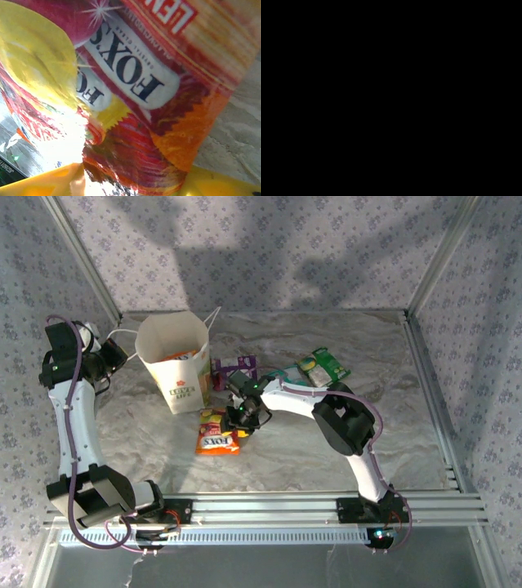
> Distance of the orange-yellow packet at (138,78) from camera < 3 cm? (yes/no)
No.
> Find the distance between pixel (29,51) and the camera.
~6.3 cm.
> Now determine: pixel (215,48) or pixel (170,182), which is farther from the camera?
Pixel (170,182).
